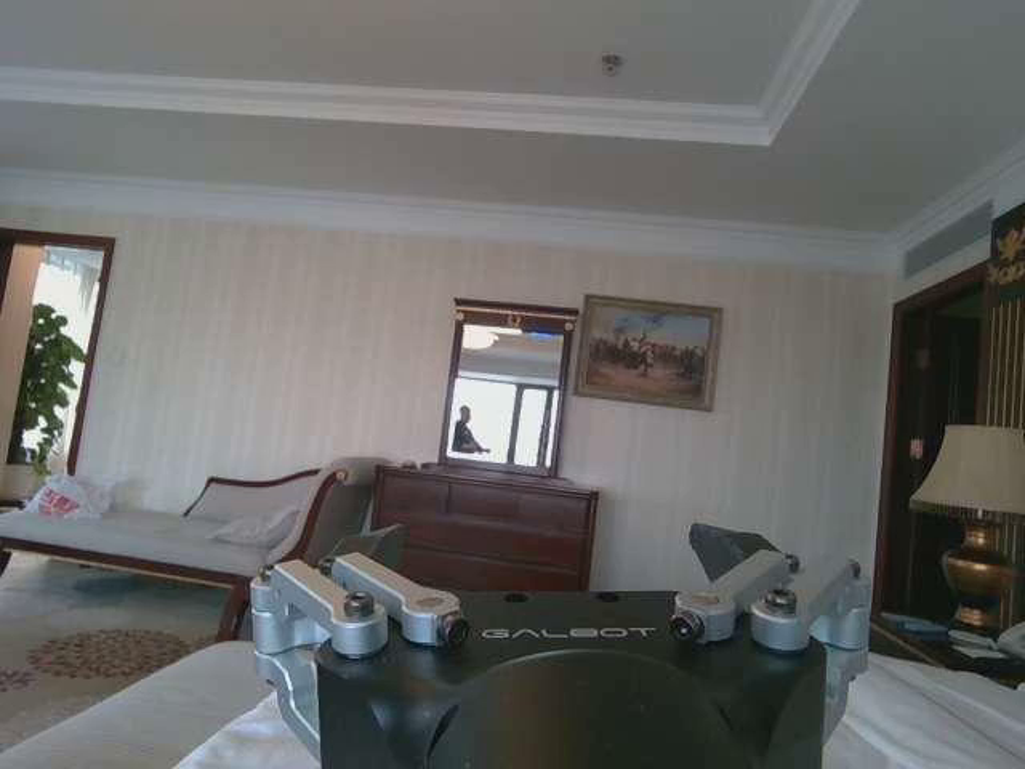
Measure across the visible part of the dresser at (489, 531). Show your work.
Actual span ≈ 112.9 cm
Edges: (372, 519), (591, 542)
Span in the image = √((591 - 372)² + (542 - 519)²) = 220 px
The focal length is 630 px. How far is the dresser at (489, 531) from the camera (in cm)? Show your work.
Distance = focal length × actual span / span in the image = 630 × 112.9 / 220 = 323.3 cm
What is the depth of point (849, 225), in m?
3.495
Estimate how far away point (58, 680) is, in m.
2.337
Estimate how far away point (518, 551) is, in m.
3.175
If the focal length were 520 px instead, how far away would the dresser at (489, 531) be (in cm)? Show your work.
Distance = focal length × actual span / span in the image = 520 × 112.9 / 220 = 266.9 cm
